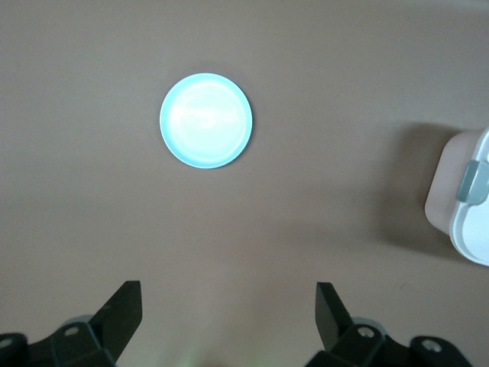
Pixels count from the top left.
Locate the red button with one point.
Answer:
I can't tell, because I don't see any red button.
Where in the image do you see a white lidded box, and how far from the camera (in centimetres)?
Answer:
467,202, 44.0 centimeters
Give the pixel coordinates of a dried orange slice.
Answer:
I can't tell, because I don't see any dried orange slice.
